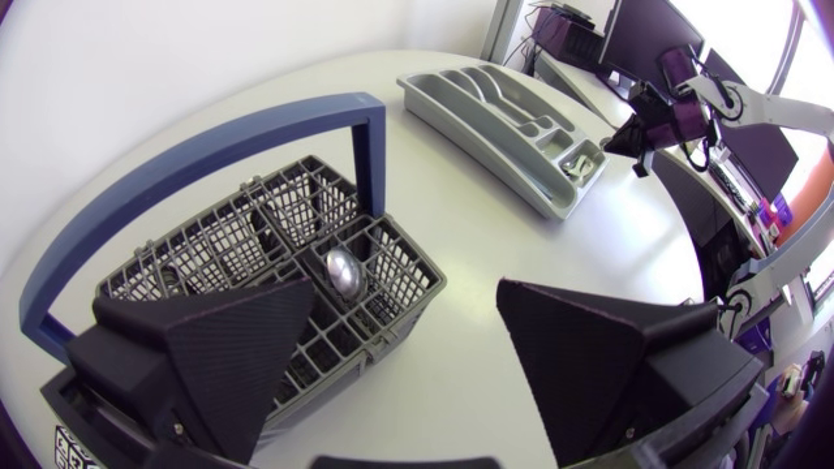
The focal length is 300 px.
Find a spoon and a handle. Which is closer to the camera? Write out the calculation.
Spoon: pixel (343, 265), depth ≈ 14.4 cm
Handle: pixel (300, 119), depth ≈ 10.5 cm
Compare the depths: 10.5 < 14.4
Closer: handle
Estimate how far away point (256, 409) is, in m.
0.06
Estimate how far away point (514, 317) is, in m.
0.10
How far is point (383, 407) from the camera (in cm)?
21.8
